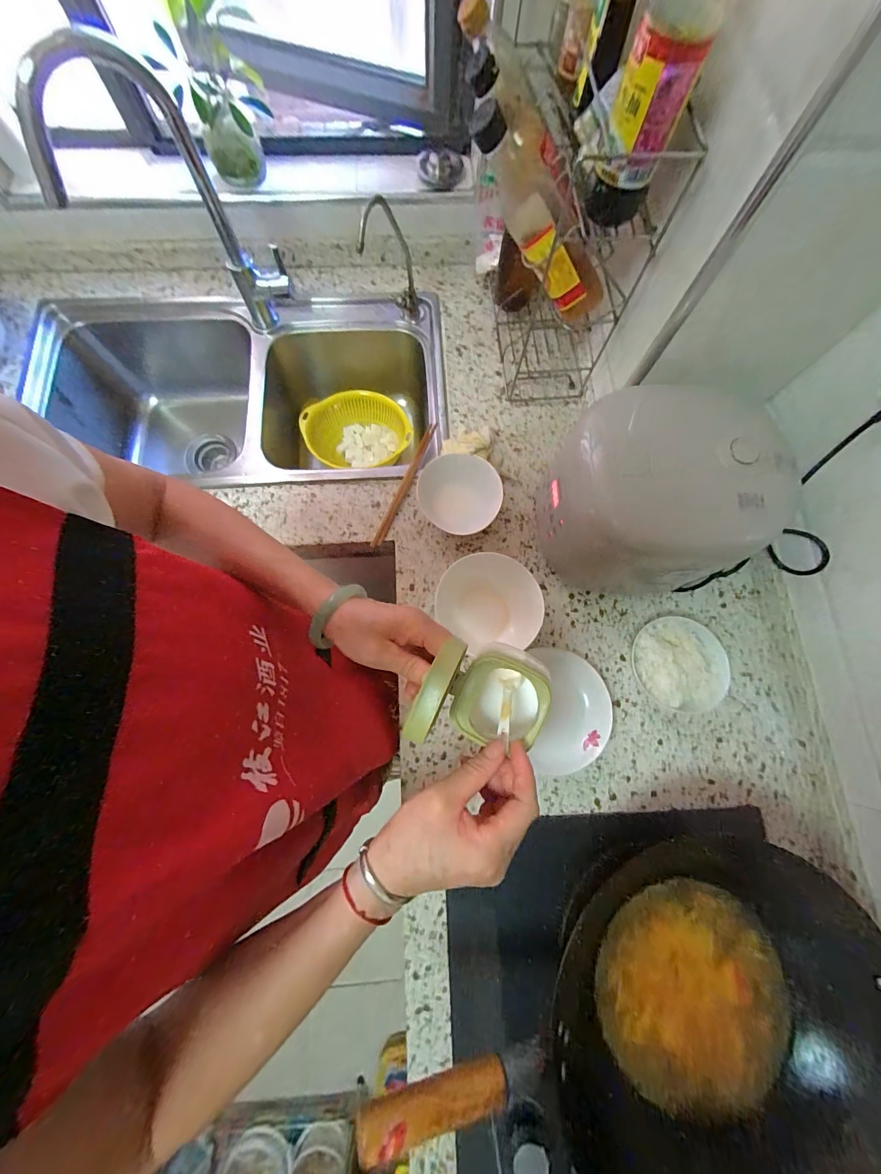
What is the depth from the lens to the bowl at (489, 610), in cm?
58.7
